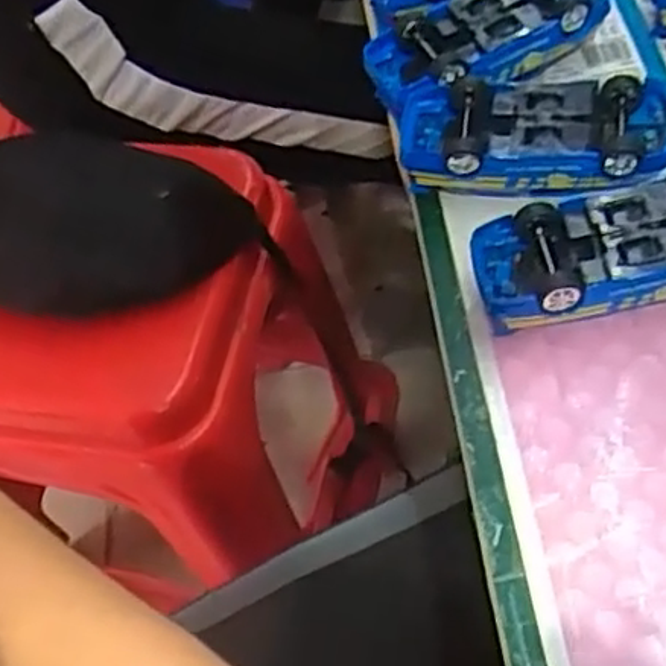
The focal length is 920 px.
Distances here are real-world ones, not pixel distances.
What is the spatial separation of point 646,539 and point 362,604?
164 millimetres

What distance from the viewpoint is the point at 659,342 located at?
418mm

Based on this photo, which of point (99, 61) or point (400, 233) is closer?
point (99, 61)

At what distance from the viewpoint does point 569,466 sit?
390mm

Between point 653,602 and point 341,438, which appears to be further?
point 341,438

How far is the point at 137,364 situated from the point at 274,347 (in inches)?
19.66

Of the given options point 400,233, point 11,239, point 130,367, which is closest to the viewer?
point 130,367

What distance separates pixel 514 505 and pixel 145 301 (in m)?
0.438

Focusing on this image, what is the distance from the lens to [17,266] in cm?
76.6

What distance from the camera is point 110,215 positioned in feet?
2.460

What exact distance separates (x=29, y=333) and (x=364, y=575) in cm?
38.0

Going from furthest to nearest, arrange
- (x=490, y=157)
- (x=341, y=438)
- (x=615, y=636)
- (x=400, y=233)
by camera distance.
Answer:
(x=400, y=233) → (x=341, y=438) → (x=490, y=157) → (x=615, y=636)

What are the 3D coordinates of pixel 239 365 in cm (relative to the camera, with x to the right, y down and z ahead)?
(-8.0, 2.8, 79.1)

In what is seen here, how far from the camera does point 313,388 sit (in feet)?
4.048

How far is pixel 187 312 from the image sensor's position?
0.722 m

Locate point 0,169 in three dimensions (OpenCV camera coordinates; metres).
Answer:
(-0.270, -0.132, 0.769)

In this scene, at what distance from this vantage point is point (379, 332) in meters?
1.371

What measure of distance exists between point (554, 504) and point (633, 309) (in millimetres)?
105

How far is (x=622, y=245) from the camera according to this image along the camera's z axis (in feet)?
1.337

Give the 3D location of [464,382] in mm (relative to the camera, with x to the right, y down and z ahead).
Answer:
(61, 23, 419)

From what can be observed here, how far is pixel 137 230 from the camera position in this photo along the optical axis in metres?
0.746

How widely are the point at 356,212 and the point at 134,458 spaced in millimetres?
709
